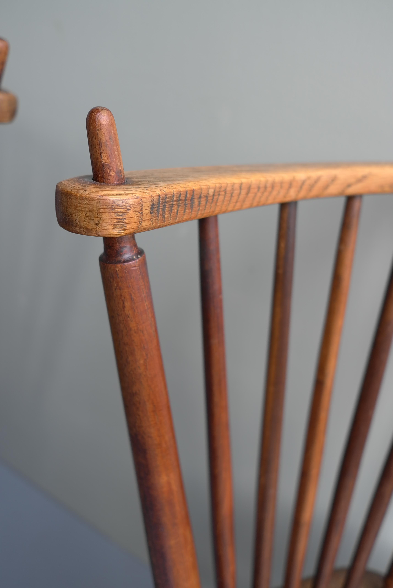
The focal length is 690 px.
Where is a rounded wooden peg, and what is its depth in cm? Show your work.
Location: (104, 147)
Edges: (97, 106), (111, 183)
Size in the image = √((111 − 97)² + (183 − 106)²) = 78 px
Real size ≈ 4.3 cm
Depth = focal length × real size / size in the image = 690 × 4.3 / 78 = 38.0 cm
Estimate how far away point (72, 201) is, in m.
0.381
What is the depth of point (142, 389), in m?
0.438
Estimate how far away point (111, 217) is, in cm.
37.5
